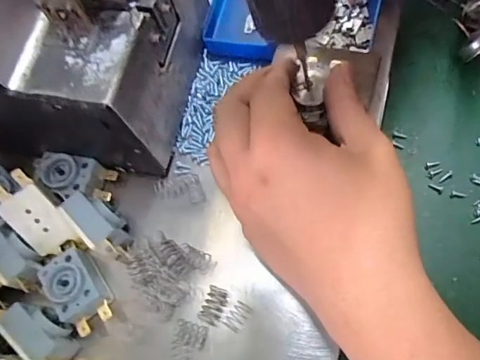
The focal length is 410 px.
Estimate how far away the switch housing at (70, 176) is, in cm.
26.1
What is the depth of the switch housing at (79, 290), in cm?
24.0
